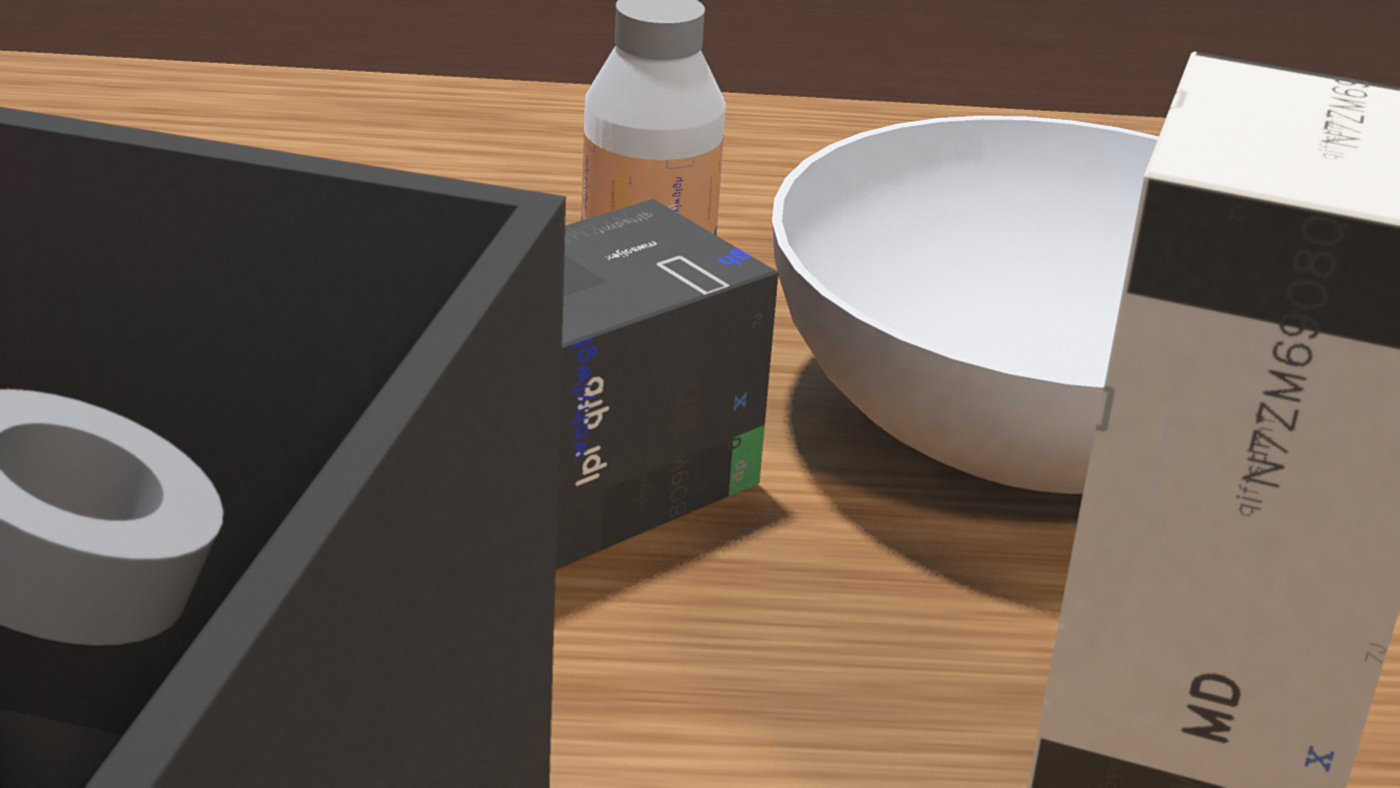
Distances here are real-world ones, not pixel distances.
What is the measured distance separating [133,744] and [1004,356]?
481 mm

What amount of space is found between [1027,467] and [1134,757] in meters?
0.171

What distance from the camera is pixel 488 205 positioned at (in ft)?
1.337

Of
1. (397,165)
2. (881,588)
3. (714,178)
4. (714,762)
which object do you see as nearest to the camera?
(714,762)

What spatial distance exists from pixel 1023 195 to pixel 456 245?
35.9 cm

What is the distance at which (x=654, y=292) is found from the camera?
0.575 metres

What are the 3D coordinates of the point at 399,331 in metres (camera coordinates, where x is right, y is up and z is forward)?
(-0.064, 0.013, 0.428)

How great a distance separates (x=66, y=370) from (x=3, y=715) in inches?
4.38

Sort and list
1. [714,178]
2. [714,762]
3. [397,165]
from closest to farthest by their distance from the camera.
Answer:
1. [714,762]
2. [714,178]
3. [397,165]

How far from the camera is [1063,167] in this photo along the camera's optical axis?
72.6 centimetres

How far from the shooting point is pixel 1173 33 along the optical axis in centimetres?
278.3

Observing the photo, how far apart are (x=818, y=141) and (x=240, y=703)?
61.4 cm

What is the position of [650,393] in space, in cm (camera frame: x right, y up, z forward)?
(-1.4, 0.0, 57.8)

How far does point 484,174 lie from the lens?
2.674 feet

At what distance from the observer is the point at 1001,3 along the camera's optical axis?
2.846 meters

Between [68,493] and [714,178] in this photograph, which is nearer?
[68,493]

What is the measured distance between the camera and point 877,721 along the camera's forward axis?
53.6 centimetres

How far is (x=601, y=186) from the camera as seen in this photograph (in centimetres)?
69.1

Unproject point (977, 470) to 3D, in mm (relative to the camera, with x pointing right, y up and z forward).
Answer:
(85, -23, 608)

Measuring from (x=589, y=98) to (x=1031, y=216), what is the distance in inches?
6.64

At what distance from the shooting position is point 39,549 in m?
0.343

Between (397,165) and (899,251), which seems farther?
(397,165)
